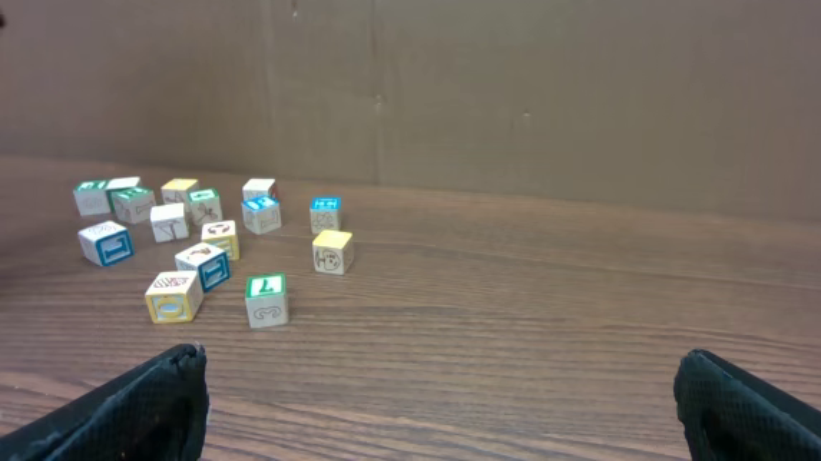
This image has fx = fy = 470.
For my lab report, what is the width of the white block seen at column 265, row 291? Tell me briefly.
Probably around 1.2 inches.
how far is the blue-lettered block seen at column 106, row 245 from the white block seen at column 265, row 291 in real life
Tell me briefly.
About 7.6 inches, straight-line.
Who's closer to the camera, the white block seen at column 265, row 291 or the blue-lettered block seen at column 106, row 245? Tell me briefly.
the white block
